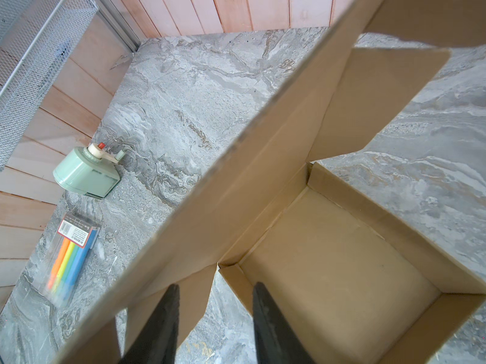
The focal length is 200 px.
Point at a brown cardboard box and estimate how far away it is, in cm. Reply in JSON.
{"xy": [374, 296], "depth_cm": 20.3}
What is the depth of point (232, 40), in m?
0.403
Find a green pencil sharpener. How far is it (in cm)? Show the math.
Position in the image: (86, 173)
Edge pixels: (81, 193), (95, 144)
Size in pixels = √((95 − 81)² + (193 − 144)²) = 51 px
Physical size ≈ 8.8 cm
Depth = focal length × physical size ÷ size in pixels = 200 × 8.8 ÷ 51 = 34.5 cm
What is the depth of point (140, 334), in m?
0.067
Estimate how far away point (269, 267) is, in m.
0.248
